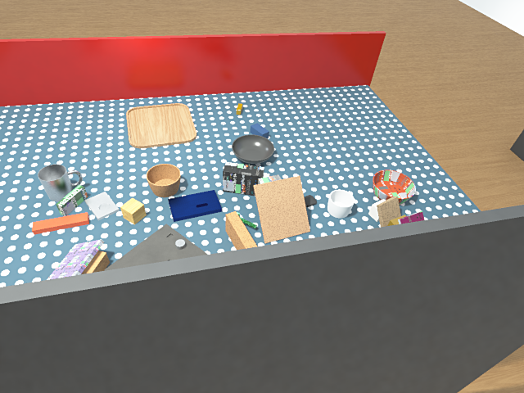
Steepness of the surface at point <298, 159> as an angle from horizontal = 0 degrees
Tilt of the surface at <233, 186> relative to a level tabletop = 90 degrees
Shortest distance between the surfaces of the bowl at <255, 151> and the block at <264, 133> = 0.9 inches
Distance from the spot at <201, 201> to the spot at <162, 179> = 6.5 inches
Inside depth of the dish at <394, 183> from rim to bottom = 1.4 inches
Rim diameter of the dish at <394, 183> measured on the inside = 5.1 inches
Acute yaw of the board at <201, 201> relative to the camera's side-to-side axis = 20 degrees
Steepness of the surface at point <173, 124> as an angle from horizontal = 0 degrees
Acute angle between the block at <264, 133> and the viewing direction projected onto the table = 46 degrees
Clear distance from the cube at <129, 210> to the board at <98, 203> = 1.1 inches
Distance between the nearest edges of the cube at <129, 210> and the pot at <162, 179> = 2.6 inches
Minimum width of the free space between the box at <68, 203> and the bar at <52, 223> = 0.5 inches
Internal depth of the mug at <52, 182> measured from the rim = 3.0 inches
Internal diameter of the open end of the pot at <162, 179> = 3.8 inches
